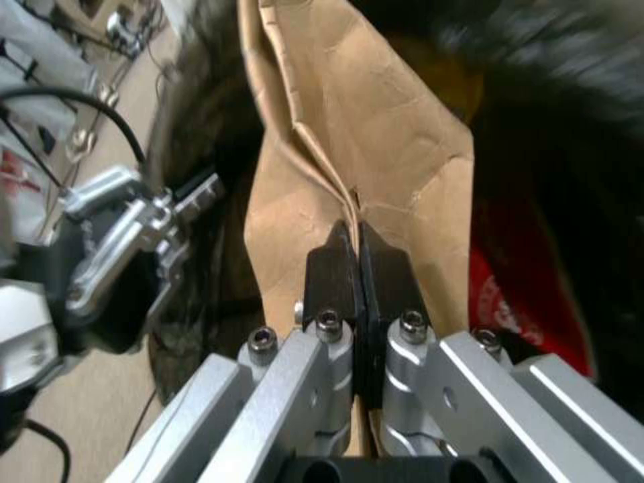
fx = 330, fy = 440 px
How much greater is the camera distance to pixel (25, 56) than to pixel (342, 235)? -> 1.39 metres
How much greater is the camera distance to pixel (31, 66) than to pixel (83, 443)? -> 0.48 metres
What's the depth to pixel (123, 72)? -> 1.84 metres
